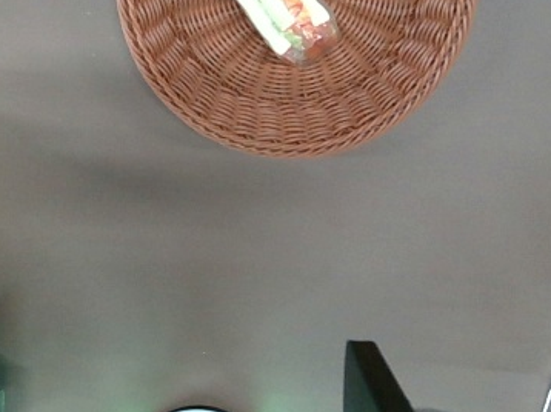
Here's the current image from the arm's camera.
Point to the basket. 391,53
